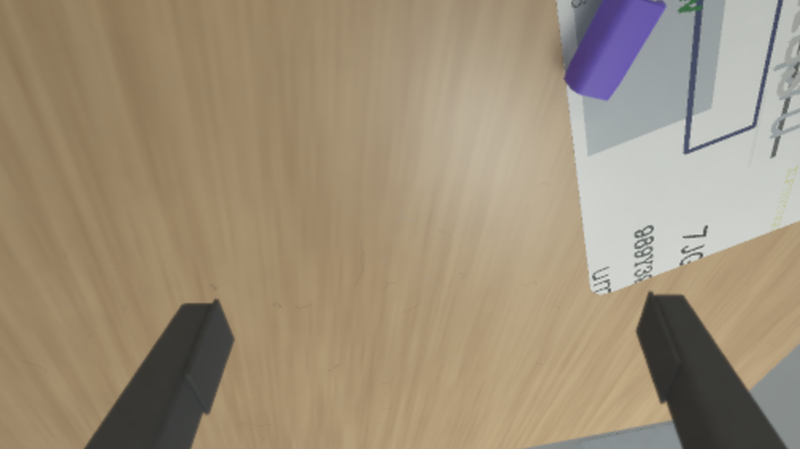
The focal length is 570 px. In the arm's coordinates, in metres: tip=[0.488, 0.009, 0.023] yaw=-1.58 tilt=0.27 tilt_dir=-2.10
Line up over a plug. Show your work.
Plug: pixel (613, 42)
Going straight down, the gripper lands at: (366, 85)
Offset right in the image: about 0.078 m
Offset up in the image: about 0.011 m
Image right, in the arm's axes = (cos(yaw), sin(yaw)) = (cos(-1.58), sin(-1.58)) = (-0.009, -1.000)
Image up, in the arm's axes = (-sin(yaw), cos(yaw)) = (1.000, -0.009)
Move = offset right * image right + offset up * image up = 0.078 * (-0.009, -1.000) + 0.011 * (1.000, -0.009) = (0.010, -0.078) m
Goal = tip + move = (0.488, 0.009) + (0.010, -0.078) = (0.498, -0.069) m
Length of the move = sqrt(0.010^2 + (-0.078)^2) = 0.079 m
Lined up before the move (within 0.02 m)? 0.079 >= 0.02, so no
